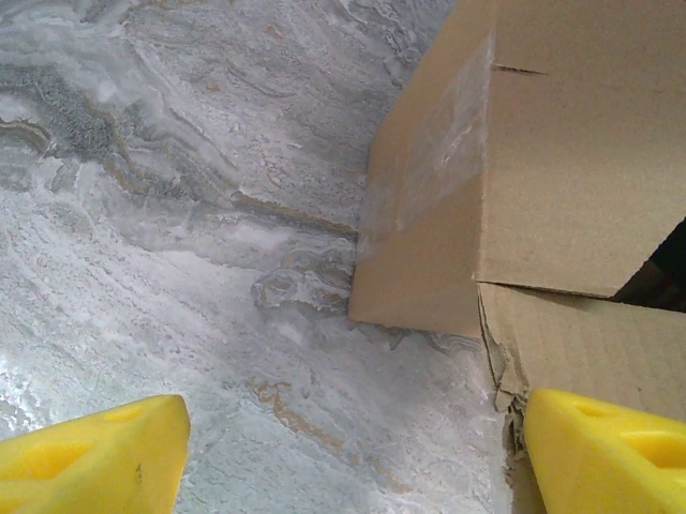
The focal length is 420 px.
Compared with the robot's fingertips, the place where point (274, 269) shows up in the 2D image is higher.
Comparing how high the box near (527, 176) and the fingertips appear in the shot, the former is higher.
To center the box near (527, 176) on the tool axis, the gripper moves 49 mm right and 42 mm up.
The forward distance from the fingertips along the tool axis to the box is 48 mm.
